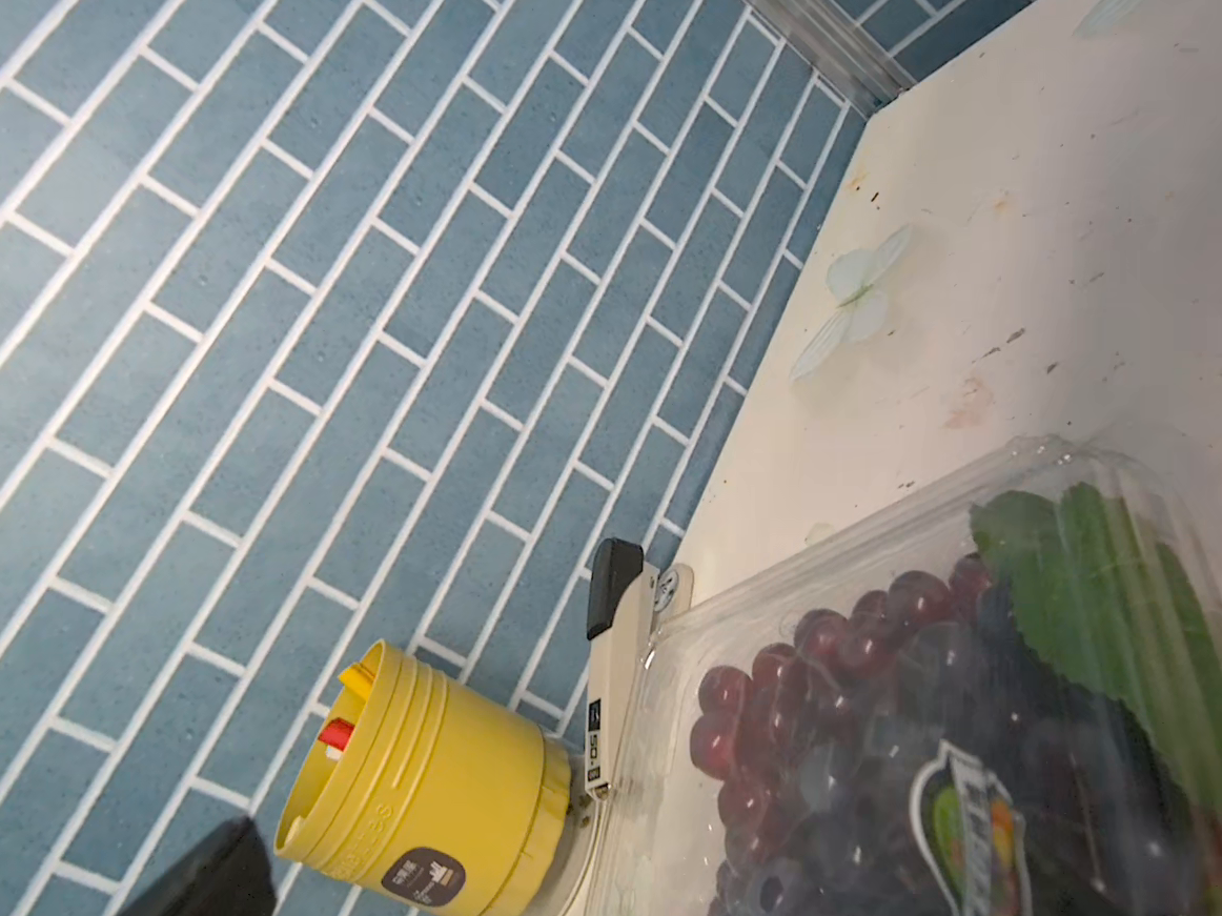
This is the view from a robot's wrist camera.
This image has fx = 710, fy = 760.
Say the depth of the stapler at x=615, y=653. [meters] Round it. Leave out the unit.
0.41
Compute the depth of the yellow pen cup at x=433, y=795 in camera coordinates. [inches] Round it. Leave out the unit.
14
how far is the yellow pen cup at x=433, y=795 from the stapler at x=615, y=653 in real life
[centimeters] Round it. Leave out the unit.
12
